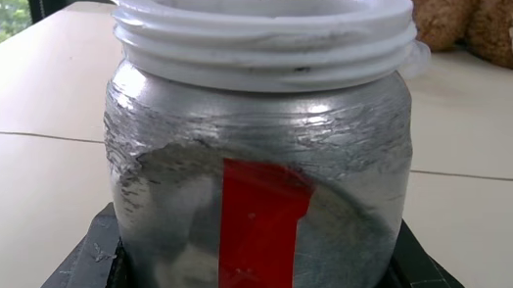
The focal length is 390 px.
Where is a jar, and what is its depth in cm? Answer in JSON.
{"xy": [259, 231], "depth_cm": 5.6}
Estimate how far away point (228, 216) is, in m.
0.056
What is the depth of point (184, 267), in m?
0.060
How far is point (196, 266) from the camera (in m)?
0.060
